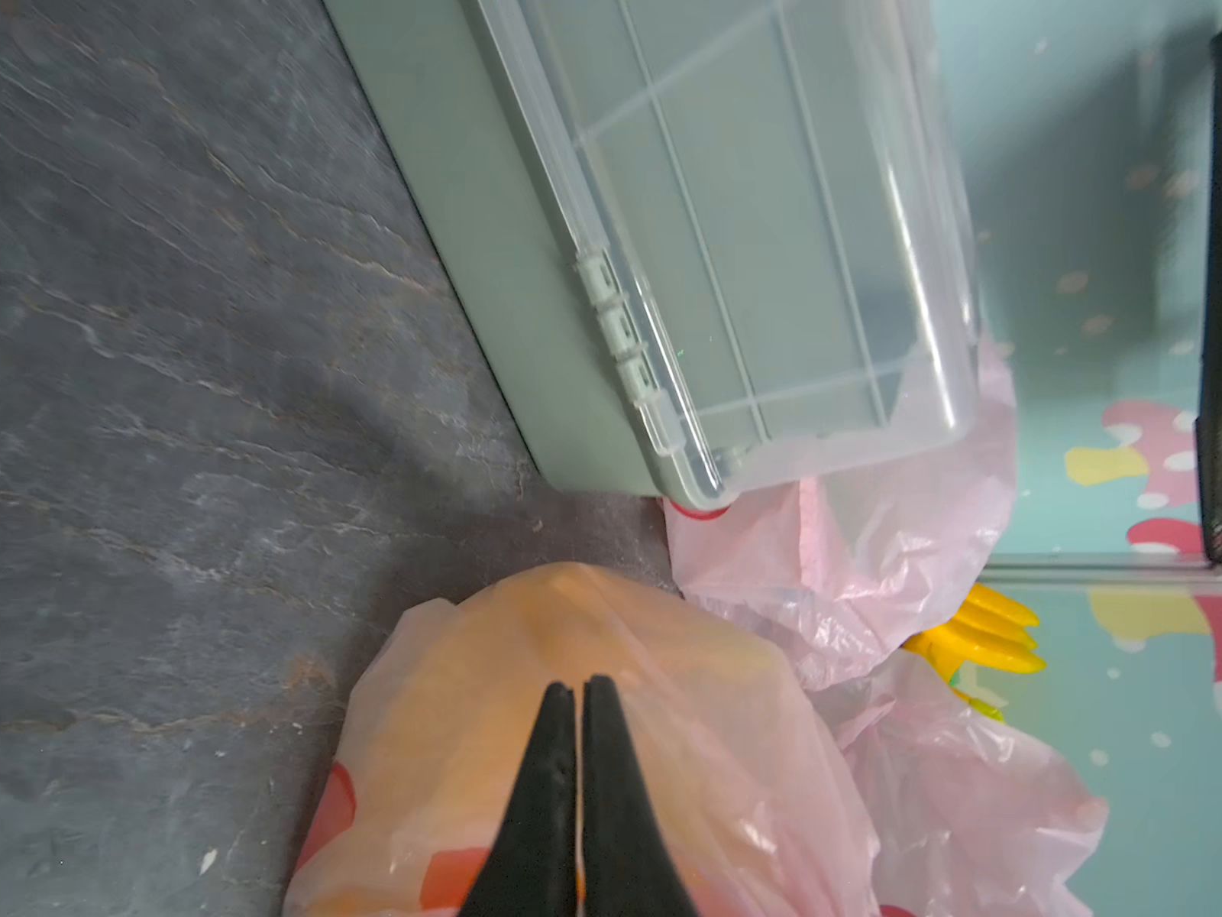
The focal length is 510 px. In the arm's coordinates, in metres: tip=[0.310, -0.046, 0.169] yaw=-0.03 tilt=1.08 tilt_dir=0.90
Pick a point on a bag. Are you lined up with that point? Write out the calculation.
Bag: pixel (840, 562)
Spot straight below the gripper: (264, 678)
Error right in the image ~ 0.244 m
Error up in the image ~ 0.049 m
Image right, in the arm's axes = (cos(yaw), sin(yaw)) = (cos(-0.03), sin(-0.03)) = (1.000, -0.030)
Image up, in the arm's axes = (-sin(yaw), cos(yaw)) = (0.030, 1.000)
Move = error right * image right + error up * image up = 0.244 * (1.000, -0.030) + 0.049 * (0.030, 1.000) = (0.245, 0.042) m
Goal = tip + move = (0.310, -0.046) + (0.245, 0.042) = (0.555, -0.004) m
Length of the move = sqrt(0.245**2 + 0.042**2) = 0.249 m
Lined up (within 0.02 m)? 0.249 >= 0.02, so no
